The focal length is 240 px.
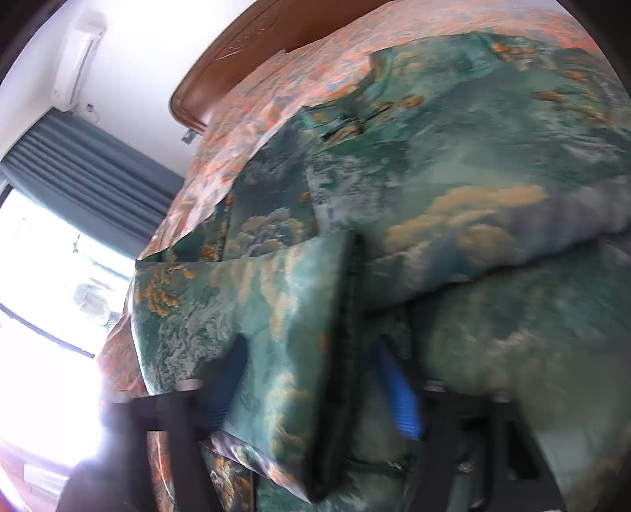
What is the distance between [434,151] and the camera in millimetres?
119

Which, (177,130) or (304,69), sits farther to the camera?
(177,130)

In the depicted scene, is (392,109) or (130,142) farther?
(130,142)

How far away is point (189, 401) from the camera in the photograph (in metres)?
0.066

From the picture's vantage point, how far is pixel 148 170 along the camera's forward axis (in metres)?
1.703

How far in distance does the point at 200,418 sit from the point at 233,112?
1.312 meters

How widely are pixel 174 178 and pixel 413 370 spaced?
7.932 feet

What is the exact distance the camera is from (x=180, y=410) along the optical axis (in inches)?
2.42

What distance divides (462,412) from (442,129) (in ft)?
0.513

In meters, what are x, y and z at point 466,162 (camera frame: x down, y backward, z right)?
(-0.059, -0.100, 0.083)

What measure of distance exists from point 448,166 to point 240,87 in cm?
139.8

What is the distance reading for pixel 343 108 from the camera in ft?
0.719

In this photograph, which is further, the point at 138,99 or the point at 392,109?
the point at 138,99

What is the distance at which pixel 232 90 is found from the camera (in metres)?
1.047

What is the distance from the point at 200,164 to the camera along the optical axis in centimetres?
105.1

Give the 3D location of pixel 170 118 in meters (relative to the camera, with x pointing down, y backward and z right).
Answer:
(-1.243, -1.431, -1.118)

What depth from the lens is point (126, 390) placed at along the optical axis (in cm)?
35.1

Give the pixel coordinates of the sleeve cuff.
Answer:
(284, 315)
